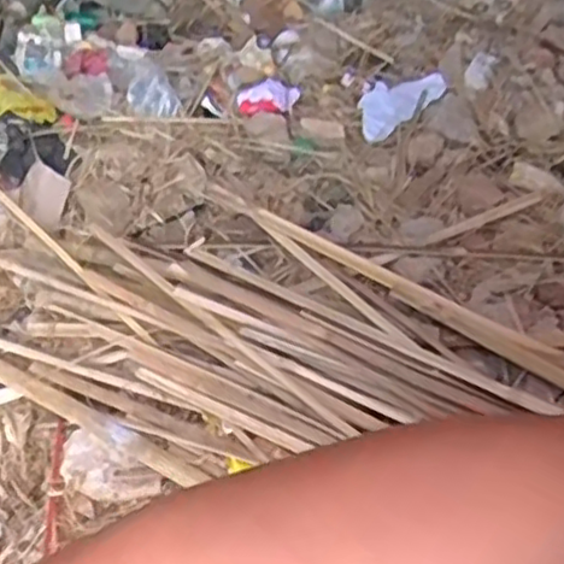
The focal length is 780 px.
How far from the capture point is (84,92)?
129.2 centimetres

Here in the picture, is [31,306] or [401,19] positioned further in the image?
[401,19]

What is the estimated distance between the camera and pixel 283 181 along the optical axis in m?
1.209

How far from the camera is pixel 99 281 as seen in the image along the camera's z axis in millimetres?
1010

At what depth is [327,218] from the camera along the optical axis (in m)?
1.135

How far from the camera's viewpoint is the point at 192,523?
36.2cm

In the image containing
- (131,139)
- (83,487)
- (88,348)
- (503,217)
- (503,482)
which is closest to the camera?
(503,482)

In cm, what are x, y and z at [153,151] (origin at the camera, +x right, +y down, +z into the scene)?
(-19.8, -20.1, 121.4)

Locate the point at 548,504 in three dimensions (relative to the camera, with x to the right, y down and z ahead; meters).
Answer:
(0.109, 0.091, 0.321)

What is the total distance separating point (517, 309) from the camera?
40.39 inches

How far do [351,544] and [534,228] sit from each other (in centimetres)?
83.5

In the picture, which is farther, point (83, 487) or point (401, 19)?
point (401, 19)

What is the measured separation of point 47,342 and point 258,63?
645mm

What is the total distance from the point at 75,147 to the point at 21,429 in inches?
20.08

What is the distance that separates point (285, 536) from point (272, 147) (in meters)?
0.918

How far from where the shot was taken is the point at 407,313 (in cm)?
98.1

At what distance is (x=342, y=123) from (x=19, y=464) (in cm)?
72.3

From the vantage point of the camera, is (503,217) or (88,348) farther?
(503,217)

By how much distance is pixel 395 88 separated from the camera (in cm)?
134.1

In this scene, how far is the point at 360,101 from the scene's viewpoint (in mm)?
1336

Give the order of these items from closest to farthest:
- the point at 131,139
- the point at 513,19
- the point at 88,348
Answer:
the point at 88,348
the point at 131,139
the point at 513,19

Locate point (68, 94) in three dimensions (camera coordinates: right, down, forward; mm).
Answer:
(-350, -306, 1288)

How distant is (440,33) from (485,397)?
0.837 meters
